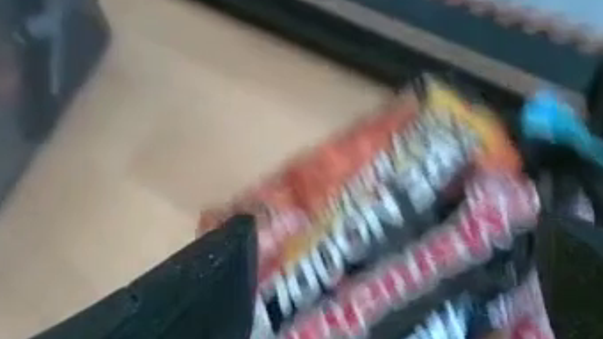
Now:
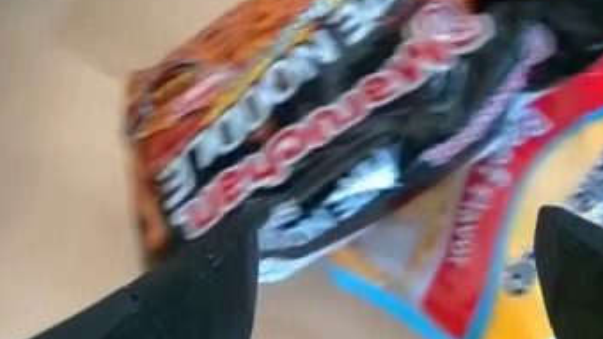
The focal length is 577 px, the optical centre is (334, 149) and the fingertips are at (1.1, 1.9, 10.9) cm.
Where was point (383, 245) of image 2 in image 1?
out of view
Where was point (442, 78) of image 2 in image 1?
[500, 243]
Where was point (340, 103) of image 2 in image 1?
[408, 258]
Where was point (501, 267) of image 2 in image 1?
out of view
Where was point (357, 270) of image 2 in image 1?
out of view
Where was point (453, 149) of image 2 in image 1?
[507, 305]
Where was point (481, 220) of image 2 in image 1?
out of view
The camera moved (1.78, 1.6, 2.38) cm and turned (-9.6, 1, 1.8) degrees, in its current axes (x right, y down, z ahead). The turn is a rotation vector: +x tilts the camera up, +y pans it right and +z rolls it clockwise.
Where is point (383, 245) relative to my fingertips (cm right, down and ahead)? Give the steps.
Same point in image 1: out of view, so can't triangulate
Depth ≈ 17.0 cm
Right of the camera = (x − centre x) × depth ÷ focal length = (383 − 334) × 17.0 ÷ 577 = 1.4 cm
Down from the camera = (y − centre y) × depth ÷ focal length = (245 − 149) × 17.0 ÷ 577 = 2.8 cm
Offset = (right, down, depth) − fingertips = (1.4, 2.8, 17.0) − (1.1, 1.9, 10.9) = (0.3, 0.9, 6.1) cm
Between the fingers? no
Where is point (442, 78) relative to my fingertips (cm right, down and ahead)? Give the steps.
Same point in image 1: (500, 243)
Lens distortion: small
Corrected for the turn = (500, 243) rotated by (9.6, -1, -1.8) degrees = (488, 140)
Parallax in y = 140 − 78 = 62 px
Pixels from centre = 140 − 149 = -9 px
Depth = (focal length × move down − pixels from centre × move ahead) ÷ parallax = (577 × 1.6 − (-9) × 2.38) ÷ 62 = (923.2 − (-21.42)) ÷ 62 = 944.62 ÷ 62 = 15.2 cm
Right of the camera = (x − centre x) × depth ÷ focal length = (442 − 334) × 15.2 ÷ 577 = 2.8 cm
Down from the camera = (y − centre y) × depth ÷ focal length = (78 − 149) × 15.2 ÷ 577 = -1.9 cm
Offset = (right, down, depth) − fingertips = (2.8, -1.9, 15.2) − (1.1, 1.9, 10.9) = (1.7, -3.8, 4.3) cm
Between the fingers? no
